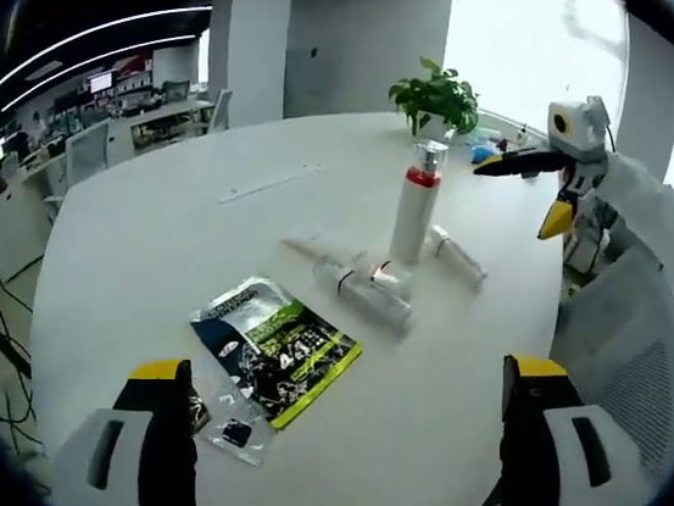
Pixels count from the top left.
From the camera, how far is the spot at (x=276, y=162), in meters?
Roughly 0.620m.

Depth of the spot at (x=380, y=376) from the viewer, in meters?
Around 0.227m.

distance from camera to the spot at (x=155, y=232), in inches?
Estimated at 14.6in.

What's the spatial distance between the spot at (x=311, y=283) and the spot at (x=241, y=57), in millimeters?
Around 2895mm, point to point.

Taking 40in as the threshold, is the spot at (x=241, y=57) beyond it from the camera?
yes

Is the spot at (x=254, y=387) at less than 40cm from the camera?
yes

